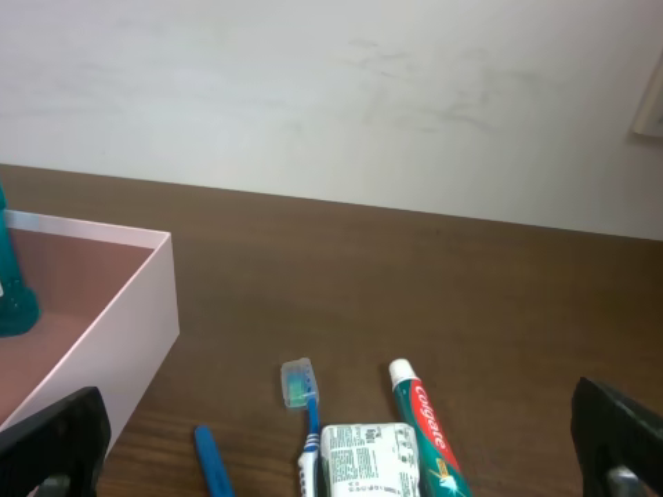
Depth of the surface at [243, 112] from the viewer (millimeters)? Number only.
573
i need the depth for the surface at [609, 113]
[millimeters] Number only.
547
Estimate the distance between the camera and the surface at [550, 83]. [millimeters] Number only.
534
Does the camera see the surface at [187, 452] from a shorter distance than the surface at [522, 192]? Reply YES or NO.
YES.
Tell me how far into the scene the surface at [421, 89] sits, measured from the camera. [millimeters] Number only.
546
Has the surface at [582, 123] got more than 1000 millimeters of space between it and the camera? Reply YES or NO.
NO.
